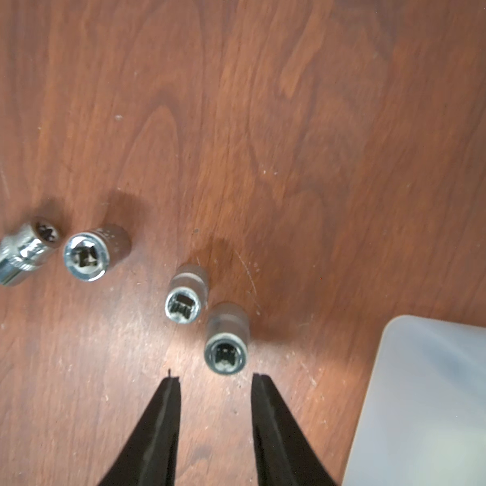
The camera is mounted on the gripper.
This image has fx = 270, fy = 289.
Up/down (gripper camera) from the gripper's centerline to the storage box seen at [473, 400] = Down
